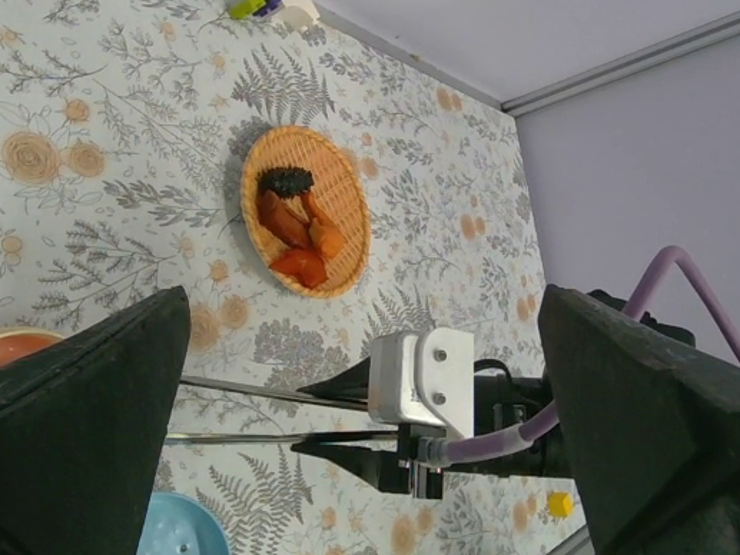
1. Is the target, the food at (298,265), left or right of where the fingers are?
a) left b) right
a
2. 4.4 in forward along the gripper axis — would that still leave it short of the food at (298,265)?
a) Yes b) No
a
